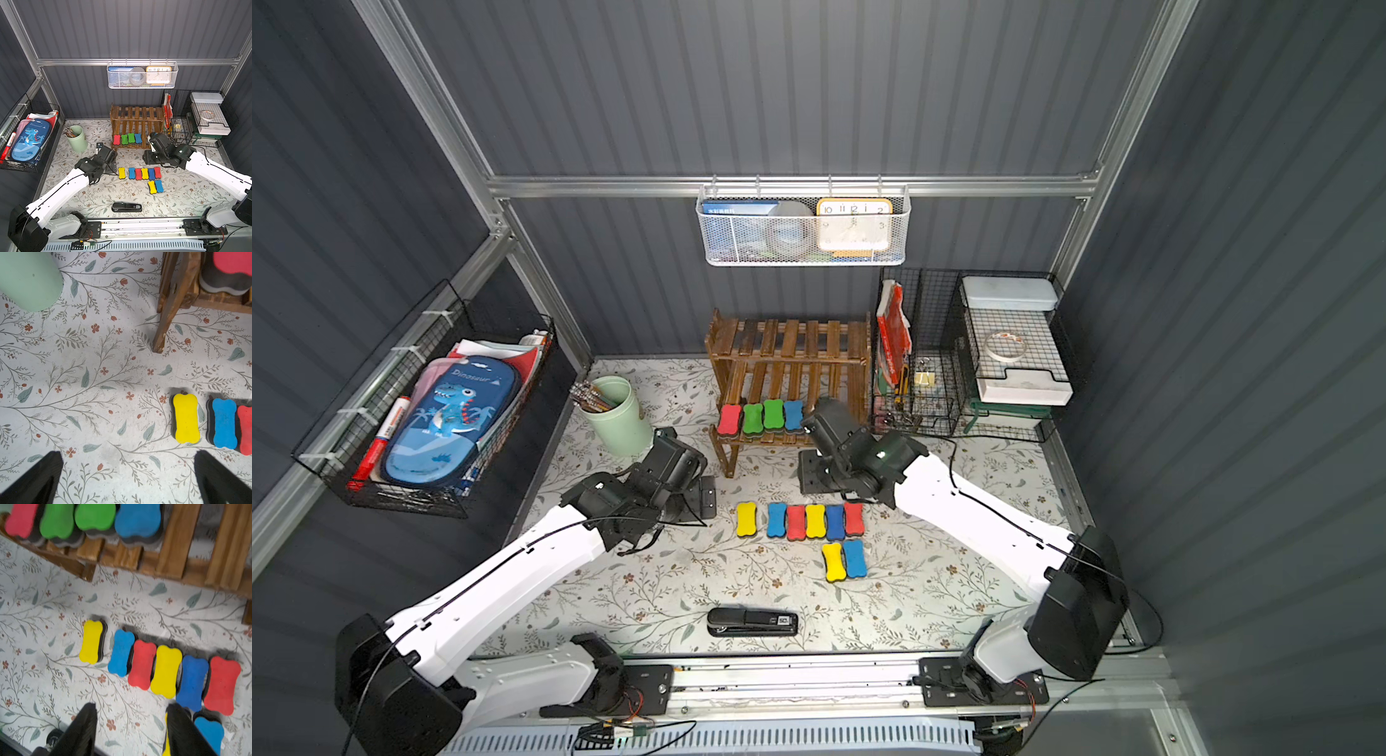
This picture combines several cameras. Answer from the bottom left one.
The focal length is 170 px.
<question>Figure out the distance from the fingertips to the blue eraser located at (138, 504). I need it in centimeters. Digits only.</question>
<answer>13.9</answer>
